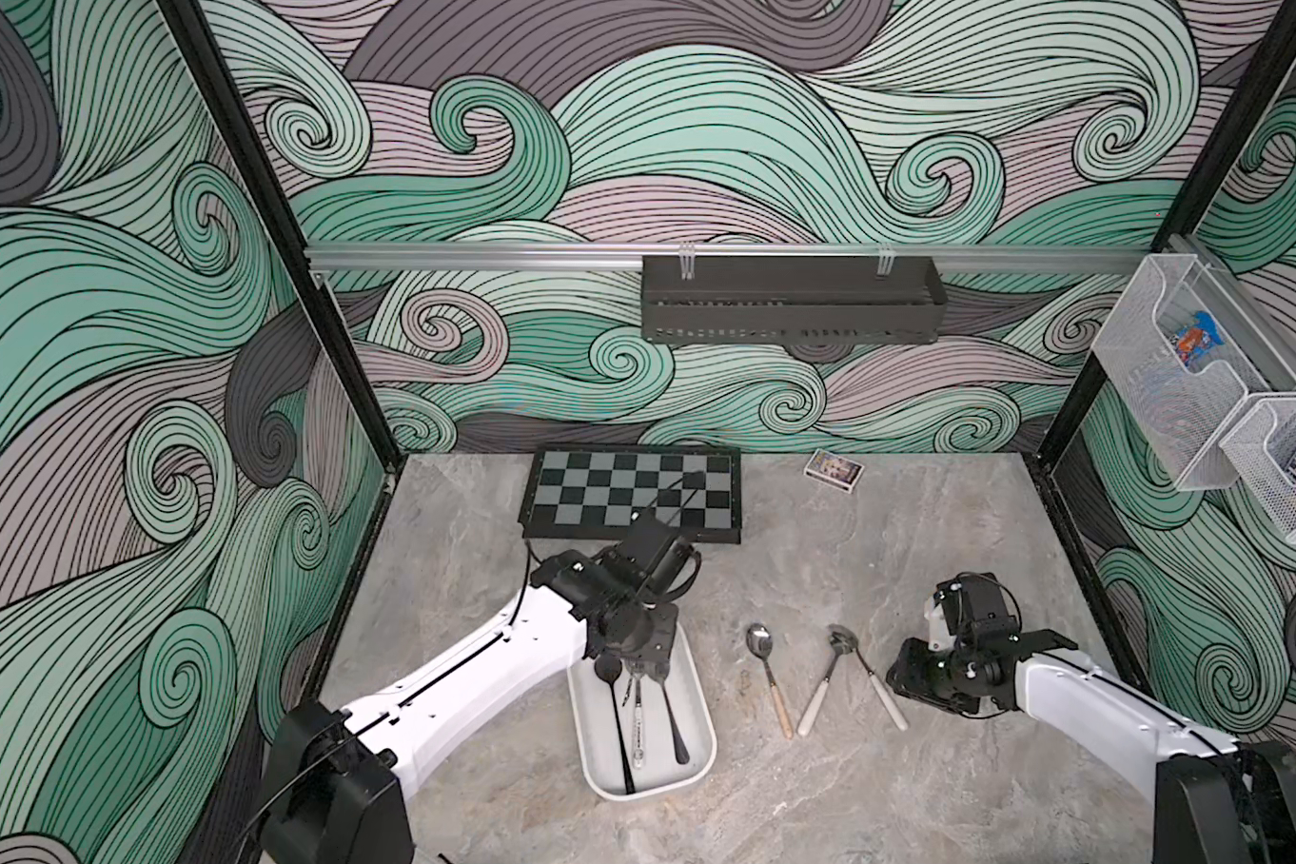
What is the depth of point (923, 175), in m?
0.91
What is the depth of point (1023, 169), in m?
0.90
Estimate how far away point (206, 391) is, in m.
0.81
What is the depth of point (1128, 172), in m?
0.90
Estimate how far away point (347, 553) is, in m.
1.14
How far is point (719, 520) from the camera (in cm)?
110.8
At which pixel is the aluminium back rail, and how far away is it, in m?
(730, 251), 0.959 m
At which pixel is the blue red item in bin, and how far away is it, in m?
(1194, 343), 0.848 m
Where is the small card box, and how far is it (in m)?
(842, 473), 1.199 m
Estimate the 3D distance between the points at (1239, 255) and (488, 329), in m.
1.02
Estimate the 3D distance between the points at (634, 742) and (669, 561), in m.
0.35
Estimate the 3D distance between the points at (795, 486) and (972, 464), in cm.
32.6
